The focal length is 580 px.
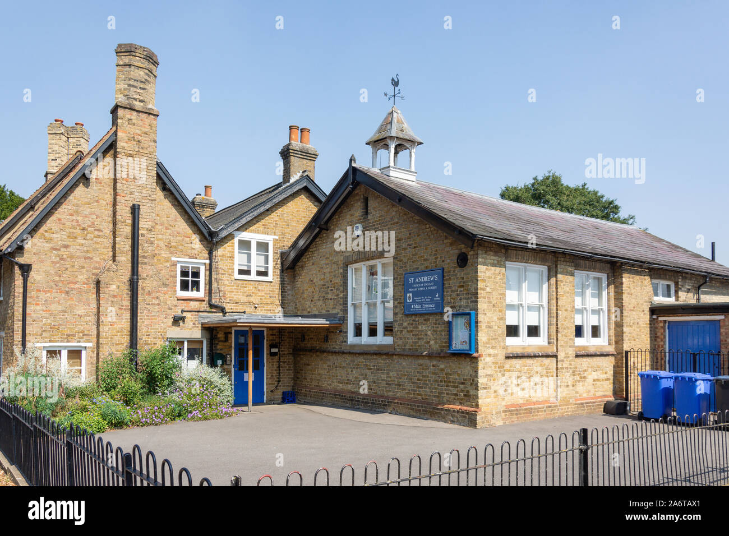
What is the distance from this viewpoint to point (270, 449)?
34.9 ft

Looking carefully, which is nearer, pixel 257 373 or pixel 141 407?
pixel 141 407

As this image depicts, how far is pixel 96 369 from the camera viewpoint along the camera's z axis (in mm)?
15375

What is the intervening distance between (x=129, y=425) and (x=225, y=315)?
4.88 meters

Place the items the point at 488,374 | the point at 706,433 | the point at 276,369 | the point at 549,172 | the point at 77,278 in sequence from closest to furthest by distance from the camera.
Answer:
the point at 706,433
the point at 488,374
the point at 77,278
the point at 276,369
the point at 549,172

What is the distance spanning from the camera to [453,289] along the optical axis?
13.3 meters

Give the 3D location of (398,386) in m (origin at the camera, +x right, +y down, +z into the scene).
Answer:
(0.85, 2.97, 14.58)

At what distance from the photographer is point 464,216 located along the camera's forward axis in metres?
13.9

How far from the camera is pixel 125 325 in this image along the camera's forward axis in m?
15.9

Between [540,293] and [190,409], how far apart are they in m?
9.21

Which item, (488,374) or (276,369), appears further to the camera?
(276,369)

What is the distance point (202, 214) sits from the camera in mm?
24547

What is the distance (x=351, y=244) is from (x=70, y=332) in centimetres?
793

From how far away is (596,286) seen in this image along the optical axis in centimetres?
1563

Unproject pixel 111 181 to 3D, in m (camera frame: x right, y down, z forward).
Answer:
(-7.11, -2.42, 16.33)

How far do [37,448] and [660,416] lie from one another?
1227 cm

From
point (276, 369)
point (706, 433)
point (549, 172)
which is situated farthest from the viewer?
point (549, 172)

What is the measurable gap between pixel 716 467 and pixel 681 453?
35.8 inches

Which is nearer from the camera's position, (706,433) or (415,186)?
(706,433)

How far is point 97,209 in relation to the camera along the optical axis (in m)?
16.1

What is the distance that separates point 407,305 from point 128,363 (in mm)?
7587

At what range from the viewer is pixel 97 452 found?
576 cm

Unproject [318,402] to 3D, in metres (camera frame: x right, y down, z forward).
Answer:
(-1.39, 4.09, 17.66)
